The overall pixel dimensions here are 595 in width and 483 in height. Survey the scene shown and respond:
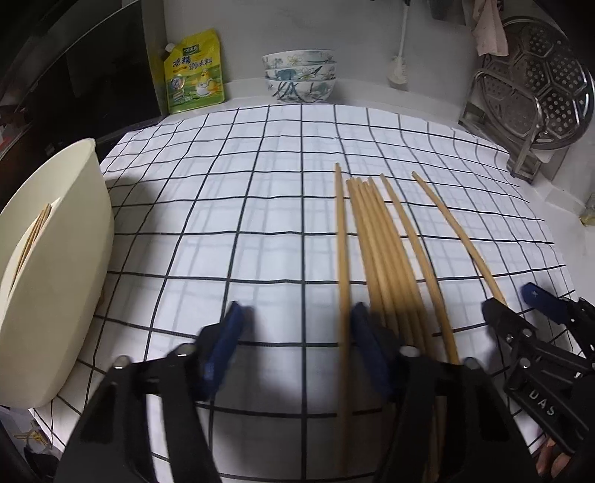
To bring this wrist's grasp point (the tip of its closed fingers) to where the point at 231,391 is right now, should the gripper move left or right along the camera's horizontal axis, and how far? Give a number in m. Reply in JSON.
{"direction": "left", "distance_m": 0.033}

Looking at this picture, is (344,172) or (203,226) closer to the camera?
(203,226)

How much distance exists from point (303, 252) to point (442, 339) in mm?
108

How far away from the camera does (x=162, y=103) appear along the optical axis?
331 millimetres

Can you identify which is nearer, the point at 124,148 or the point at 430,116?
the point at 124,148

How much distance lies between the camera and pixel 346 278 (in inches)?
5.39

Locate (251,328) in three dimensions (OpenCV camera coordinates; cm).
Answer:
(-2.5, 4.4, 11.8)

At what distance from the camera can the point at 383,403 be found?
0.301ft

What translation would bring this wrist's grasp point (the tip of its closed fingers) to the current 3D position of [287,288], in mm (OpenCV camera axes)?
(-6, -11, 3)

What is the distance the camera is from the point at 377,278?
0.443ft

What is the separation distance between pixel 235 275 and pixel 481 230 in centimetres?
22.1

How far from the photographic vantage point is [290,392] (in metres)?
0.098

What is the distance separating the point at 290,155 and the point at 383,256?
144 millimetres

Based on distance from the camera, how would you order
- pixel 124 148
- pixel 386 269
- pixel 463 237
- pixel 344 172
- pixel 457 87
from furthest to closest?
1. pixel 457 87
2. pixel 124 148
3. pixel 344 172
4. pixel 463 237
5. pixel 386 269

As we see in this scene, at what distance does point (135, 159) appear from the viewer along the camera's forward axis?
0.239 m

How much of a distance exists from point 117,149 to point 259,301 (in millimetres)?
353

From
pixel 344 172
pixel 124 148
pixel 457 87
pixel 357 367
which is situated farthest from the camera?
pixel 457 87

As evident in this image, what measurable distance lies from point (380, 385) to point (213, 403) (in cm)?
8.2

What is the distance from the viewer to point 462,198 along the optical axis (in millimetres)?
194

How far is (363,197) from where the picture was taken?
0.591 ft

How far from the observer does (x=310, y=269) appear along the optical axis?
142 millimetres

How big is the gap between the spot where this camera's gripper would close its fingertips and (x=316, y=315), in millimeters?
13

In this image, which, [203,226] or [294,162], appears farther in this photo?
[294,162]

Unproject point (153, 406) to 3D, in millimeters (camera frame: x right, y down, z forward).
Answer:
(-80, 87, 84)

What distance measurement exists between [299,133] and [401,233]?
6.96 inches

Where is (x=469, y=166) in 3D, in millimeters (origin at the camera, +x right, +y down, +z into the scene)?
(245, -118, 240)

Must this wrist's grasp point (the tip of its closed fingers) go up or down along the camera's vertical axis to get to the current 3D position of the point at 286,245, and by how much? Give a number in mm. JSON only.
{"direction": "up", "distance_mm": 37}
